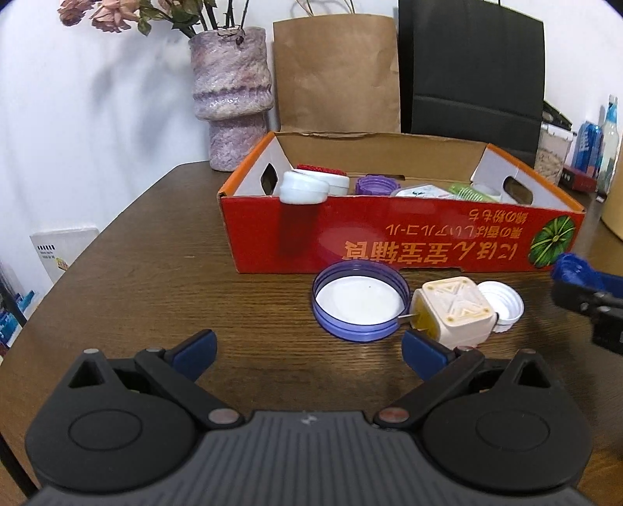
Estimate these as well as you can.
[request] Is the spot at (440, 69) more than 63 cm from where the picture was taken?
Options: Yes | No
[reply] No
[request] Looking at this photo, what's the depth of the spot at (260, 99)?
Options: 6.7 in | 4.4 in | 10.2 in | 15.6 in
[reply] 15.6 in
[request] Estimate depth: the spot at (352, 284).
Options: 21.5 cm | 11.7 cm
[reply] 21.5 cm
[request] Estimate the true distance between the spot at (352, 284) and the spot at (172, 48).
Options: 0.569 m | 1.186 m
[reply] 0.569 m
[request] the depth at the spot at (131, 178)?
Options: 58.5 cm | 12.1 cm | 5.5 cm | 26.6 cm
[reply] 58.5 cm
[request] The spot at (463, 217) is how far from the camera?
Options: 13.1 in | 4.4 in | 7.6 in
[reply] 7.6 in
